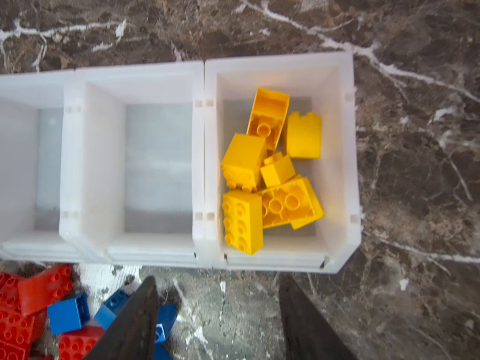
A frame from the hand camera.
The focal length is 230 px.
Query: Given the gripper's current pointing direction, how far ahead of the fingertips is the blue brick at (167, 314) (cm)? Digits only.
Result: 8.9
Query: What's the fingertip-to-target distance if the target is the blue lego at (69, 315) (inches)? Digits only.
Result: 10.5
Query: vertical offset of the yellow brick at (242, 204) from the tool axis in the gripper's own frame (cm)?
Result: down by 3.8
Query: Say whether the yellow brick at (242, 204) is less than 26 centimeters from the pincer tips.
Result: Yep
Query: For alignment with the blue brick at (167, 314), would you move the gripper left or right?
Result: left
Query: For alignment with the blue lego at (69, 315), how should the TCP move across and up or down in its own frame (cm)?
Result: left by 17.0 and down by 18.2
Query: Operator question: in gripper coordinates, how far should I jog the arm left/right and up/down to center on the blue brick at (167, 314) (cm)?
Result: left by 5.4 and down by 16.6
